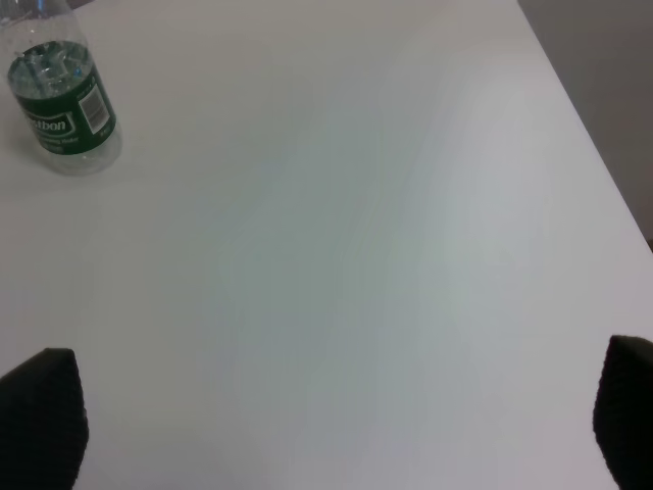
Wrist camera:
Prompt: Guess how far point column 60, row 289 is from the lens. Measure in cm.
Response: 40.0 centimetres

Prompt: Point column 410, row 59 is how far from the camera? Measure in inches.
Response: 21.2 inches

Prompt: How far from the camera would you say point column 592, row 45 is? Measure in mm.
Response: 745 millimetres

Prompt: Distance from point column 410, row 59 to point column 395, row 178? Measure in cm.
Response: 14.1 centimetres

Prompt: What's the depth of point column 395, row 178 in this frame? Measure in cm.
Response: 45.5 centimetres

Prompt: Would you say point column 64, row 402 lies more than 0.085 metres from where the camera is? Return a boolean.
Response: True

